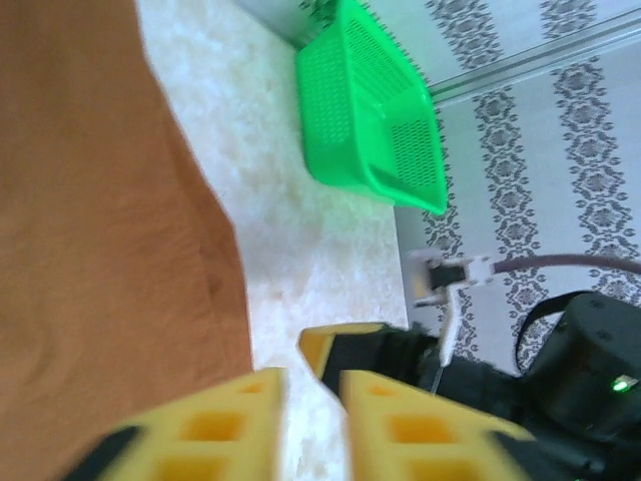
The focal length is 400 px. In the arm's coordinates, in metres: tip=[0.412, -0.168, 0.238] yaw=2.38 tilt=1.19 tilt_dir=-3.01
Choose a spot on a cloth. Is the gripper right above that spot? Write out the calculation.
Cloth: at (100, 241)
Spot straight below the gripper: left of the image
Error right in the image ≈ 0.047 m
Error up in the image ≈ 0.093 m
Image right, in the arm's axes = (cos(yaw), sin(yaw)) = (cos(2.38), sin(2.38)) = (-0.724, 0.690)
Image up, in the arm's axes = (-sin(yaw), cos(yaw)) = (-0.690, -0.724)
Move = error right × image right + error up × image up = 0.047 × (-0.724, 0.690) + 0.093 × (-0.690, -0.724) = (-0.098, -0.035) m
Target = tip + move = (0.412, -0.168) + (-0.098, -0.035) = (0.314, -0.203) m
Length of the move = √((-0.098)² + (-0.035)²) = 0.104 m
Lined up (within 0.02 m)? 0.104 ≥ 0.02, so no
